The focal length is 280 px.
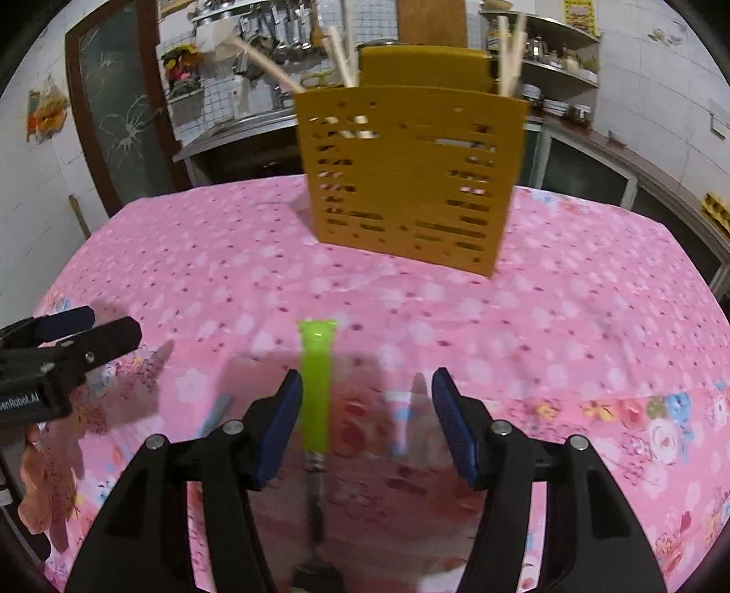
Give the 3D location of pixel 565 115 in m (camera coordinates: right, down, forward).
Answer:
(1.195, -1.103, 1.080)

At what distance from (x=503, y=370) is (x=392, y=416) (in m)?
0.068

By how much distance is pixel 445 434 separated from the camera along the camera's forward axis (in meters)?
0.092

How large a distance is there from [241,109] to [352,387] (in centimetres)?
140.6

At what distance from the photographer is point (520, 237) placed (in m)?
0.226

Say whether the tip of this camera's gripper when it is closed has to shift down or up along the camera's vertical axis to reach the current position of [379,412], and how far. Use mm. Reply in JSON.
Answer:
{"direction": "down", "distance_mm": 19}

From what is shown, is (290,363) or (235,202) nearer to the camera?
(290,363)

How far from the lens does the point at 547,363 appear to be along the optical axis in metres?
0.139

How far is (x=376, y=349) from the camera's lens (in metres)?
0.157

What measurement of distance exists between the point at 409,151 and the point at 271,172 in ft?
3.017

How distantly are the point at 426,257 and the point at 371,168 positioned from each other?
78 millimetres

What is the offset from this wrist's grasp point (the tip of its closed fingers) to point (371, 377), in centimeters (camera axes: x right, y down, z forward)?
(0.2, 0.4, 1.6)

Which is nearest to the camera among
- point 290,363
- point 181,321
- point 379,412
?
point 379,412

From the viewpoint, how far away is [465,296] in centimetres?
18.0

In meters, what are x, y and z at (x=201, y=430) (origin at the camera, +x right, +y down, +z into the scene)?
(-0.090, 0.072, 0.123)

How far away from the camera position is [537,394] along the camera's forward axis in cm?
12.7

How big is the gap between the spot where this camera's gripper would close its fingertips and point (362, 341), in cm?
3.4

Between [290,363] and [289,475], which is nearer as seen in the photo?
[289,475]

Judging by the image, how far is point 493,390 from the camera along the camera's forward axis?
0.133m

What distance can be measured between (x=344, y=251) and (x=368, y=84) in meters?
0.150

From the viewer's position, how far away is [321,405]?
135 mm

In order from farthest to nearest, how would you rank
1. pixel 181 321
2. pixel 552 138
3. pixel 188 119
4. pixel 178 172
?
pixel 178 172, pixel 188 119, pixel 552 138, pixel 181 321

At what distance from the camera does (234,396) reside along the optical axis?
5.48 inches

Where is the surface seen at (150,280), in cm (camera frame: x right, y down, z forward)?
(-21.4, -1.9, 22.0)

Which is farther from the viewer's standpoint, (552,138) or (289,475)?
(552,138)

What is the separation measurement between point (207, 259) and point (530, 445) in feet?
0.882

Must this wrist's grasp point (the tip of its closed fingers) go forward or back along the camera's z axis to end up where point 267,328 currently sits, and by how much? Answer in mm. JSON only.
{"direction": "forward", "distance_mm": 43}
